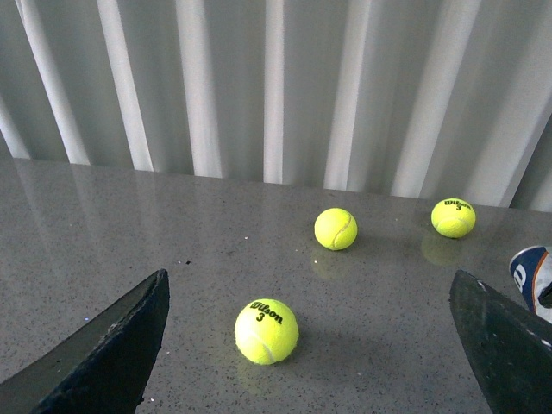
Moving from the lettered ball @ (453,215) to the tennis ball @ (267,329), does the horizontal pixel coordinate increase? no
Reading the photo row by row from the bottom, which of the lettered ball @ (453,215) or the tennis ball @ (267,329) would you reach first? the tennis ball
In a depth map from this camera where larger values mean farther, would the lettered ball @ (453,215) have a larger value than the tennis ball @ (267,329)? yes
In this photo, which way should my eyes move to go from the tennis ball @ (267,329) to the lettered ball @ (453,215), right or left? right
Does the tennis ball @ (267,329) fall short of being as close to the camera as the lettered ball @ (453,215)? no
